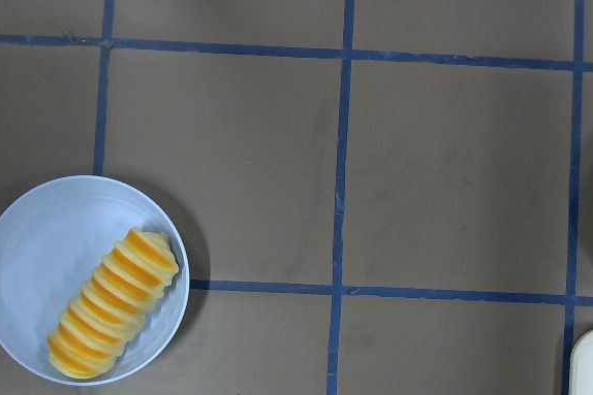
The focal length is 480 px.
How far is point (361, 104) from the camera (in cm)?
48.7
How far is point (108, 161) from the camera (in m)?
0.48
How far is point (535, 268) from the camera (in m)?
0.49
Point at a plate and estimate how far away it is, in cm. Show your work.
Location: (53, 236)
Edge pixels: (88, 175), (88, 385)
Span in the image = 385 − 175 = 210 px
True span ≈ 20.1 cm
Depth = focal length × true span / span in the image = 480 × 20.1 / 210 = 45.9 cm
